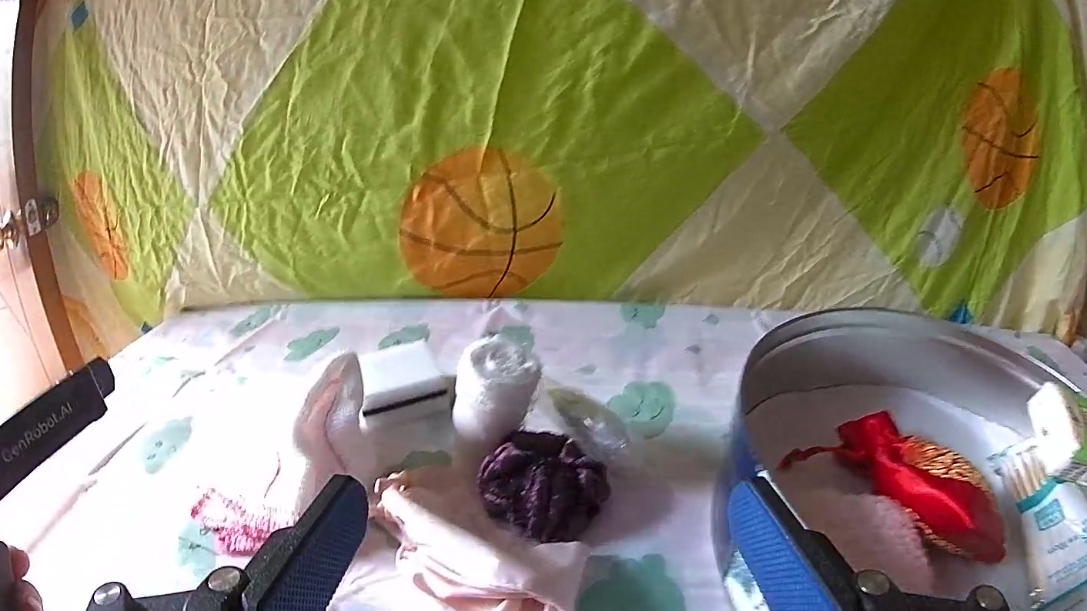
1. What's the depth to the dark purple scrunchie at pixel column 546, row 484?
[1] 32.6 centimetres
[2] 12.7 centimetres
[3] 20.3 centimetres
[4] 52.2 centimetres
[3] 20.3 centimetres
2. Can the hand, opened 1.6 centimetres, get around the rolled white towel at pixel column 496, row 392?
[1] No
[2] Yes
[1] No
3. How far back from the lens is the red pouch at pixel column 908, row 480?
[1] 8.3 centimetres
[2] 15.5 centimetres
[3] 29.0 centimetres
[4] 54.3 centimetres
[2] 15.5 centimetres
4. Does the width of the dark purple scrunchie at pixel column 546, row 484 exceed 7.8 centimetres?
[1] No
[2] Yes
[1] No
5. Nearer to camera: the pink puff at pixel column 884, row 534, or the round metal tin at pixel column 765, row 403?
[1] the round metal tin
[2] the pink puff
[2] the pink puff
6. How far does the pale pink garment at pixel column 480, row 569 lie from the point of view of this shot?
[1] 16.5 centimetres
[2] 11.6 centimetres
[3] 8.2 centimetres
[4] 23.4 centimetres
[1] 16.5 centimetres
